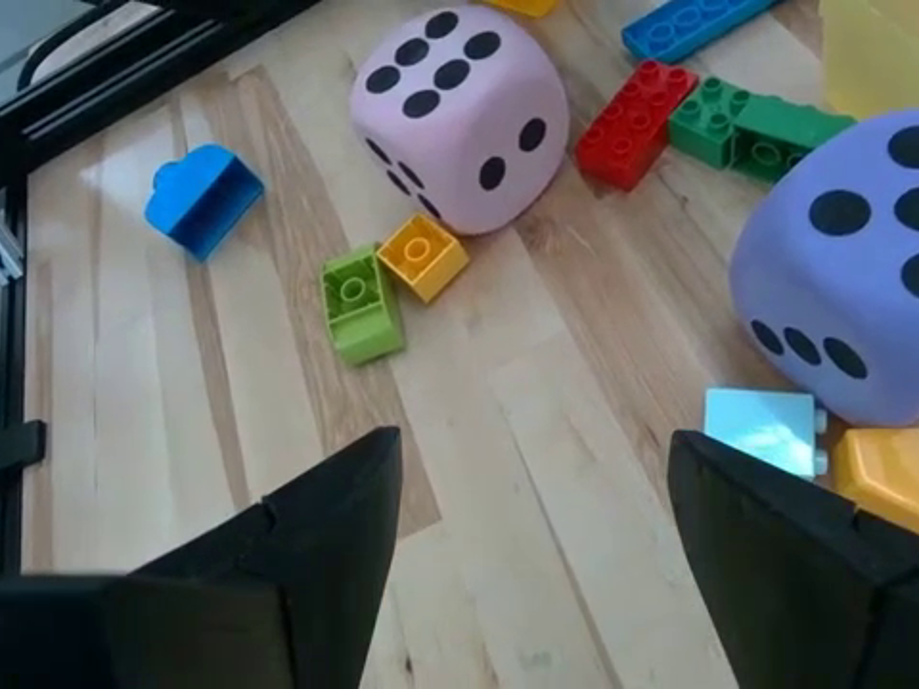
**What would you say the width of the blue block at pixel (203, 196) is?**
2.2 inches

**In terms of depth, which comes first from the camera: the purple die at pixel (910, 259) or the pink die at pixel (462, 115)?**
the purple die

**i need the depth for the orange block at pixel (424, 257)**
12.1 inches

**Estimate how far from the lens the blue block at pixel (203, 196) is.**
14.5 inches

